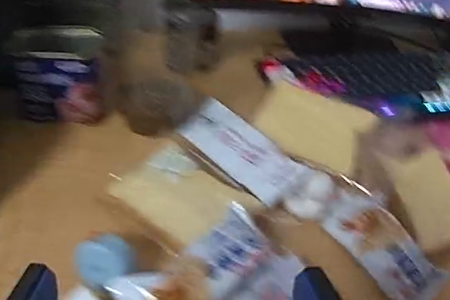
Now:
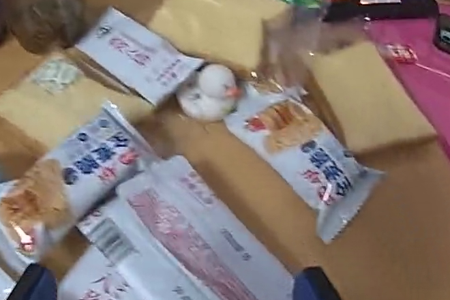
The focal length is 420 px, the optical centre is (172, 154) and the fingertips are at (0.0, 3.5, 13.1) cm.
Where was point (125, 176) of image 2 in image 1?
[254, 272]
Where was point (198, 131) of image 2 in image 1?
[299, 228]
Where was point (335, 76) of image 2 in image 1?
[411, 183]
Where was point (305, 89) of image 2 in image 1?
[386, 195]
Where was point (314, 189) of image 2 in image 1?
[395, 285]
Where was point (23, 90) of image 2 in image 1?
[143, 176]
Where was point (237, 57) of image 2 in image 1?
[333, 163]
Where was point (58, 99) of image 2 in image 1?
[178, 190]
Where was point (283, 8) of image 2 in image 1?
[371, 120]
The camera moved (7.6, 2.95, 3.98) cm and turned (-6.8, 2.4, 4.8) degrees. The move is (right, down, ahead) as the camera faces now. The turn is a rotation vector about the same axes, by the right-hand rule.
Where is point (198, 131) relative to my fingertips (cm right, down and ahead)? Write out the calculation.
In image 1: (299, 228)
Lens distortion: too large to triangulate
Estimated depth ≈ 31.0 cm
Right of the camera = (x - centre x) * depth / focal length = (198 - 172) * 31.0 / 420 = 1.9 cm
Down from the camera = (y - centre y) * depth / focal length = (131 - 154) * 31.0 / 420 = -1.7 cm
Offset = (right, down, depth) - fingertips = (1.9, -1.7, 31.0) - (0.0, 3.5, 13.1) = (1.9, -5.2, 17.9) cm
If I closed now, would that point be between the fingertips? no
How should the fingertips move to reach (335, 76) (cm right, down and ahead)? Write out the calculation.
In image 1: (411, 183)
Lens distortion: too large to triangulate
Estimated depth ≈ 32.0 cm
Right of the camera ≈ 13.4 cm
Down from the camera ≈ -6.3 cm
Offset = (right, down, depth) - fingertips = (13.4, -6.3, 32.0) - (0.0, 3.5, 13.1) = (13.4, -9.8, 18.9) cm
If I closed now, would that point be between the fingertips? no
